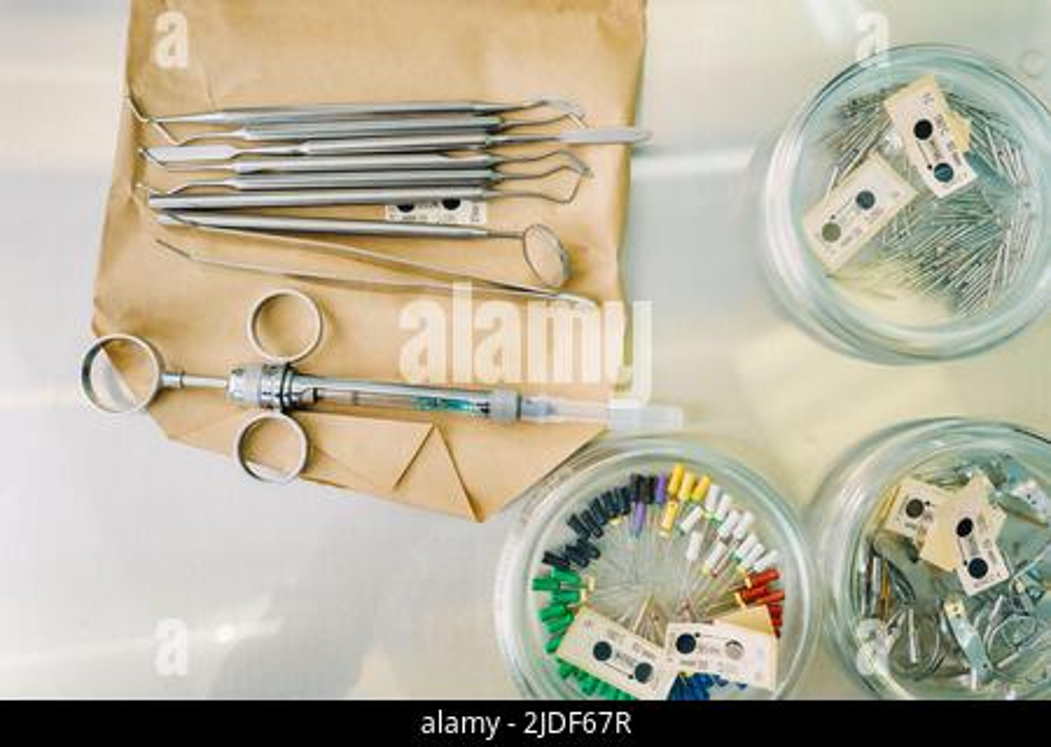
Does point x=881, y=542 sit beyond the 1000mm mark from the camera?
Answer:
No
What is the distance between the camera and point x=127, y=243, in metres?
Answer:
0.564
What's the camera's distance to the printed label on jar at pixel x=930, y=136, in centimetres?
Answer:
56.0
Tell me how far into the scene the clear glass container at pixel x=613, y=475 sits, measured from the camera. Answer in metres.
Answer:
0.557
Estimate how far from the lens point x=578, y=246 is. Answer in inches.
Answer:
22.0
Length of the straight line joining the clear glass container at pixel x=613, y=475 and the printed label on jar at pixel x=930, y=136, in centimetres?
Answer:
17.1
